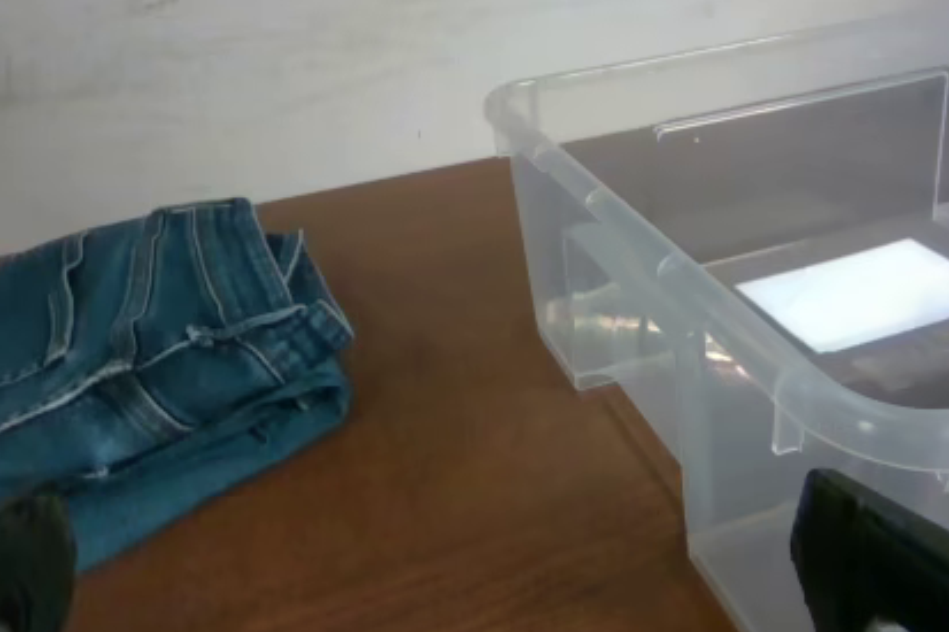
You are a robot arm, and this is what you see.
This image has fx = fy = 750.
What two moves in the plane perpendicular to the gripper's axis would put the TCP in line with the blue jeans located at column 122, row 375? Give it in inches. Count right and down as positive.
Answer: [-5.2, 4.4]
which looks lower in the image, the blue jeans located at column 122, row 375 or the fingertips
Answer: the fingertips
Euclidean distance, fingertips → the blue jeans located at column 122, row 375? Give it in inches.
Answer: 10.0
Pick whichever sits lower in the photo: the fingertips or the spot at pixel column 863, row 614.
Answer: the spot at pixel column 863, row 614
